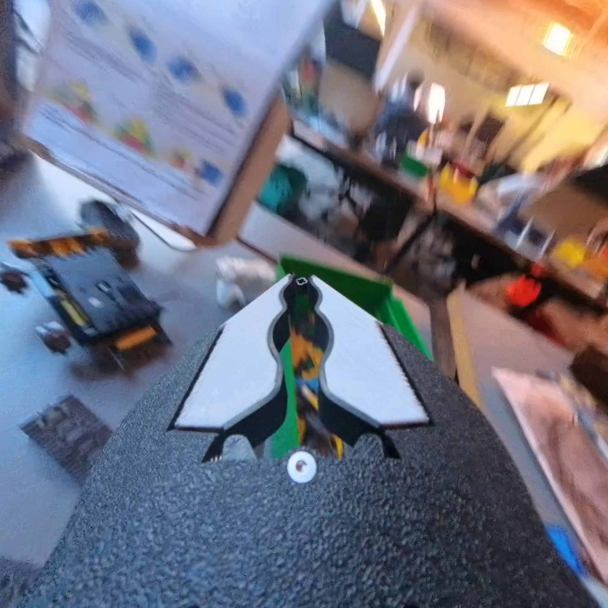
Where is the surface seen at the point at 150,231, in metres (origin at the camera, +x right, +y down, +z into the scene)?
(-0.263, -0.125, 0.437)

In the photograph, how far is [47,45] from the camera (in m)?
0.332

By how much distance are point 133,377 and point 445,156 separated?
9.443 ft

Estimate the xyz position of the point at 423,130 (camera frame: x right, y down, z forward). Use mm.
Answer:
(879, -1276, 1871)

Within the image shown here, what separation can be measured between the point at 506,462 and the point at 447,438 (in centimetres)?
1.2

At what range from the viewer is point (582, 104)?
4416mm

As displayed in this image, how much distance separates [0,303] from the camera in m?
0.278

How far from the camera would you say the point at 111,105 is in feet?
1.130

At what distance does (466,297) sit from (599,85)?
22.670ft

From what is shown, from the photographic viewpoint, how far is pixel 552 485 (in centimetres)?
29.9

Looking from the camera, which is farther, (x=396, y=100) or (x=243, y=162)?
(x=396, y=100)

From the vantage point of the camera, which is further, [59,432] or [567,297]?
[567,297]

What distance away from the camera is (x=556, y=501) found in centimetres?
29.8

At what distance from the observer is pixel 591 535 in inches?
10.77

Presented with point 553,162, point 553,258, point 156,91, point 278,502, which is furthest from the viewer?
point 553,162

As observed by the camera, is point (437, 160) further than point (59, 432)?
Yes

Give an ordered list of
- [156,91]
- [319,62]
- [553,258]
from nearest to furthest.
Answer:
[156,91], [319,62], [553,258]

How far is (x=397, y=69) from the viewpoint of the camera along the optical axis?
424.3cm

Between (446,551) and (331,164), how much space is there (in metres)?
1.801

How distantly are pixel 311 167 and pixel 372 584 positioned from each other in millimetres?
3287

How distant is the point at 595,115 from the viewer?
445.4 centimetres

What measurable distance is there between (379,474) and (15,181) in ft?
2.008

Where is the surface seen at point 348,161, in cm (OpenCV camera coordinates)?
(26.7, -85.8, 153.6)
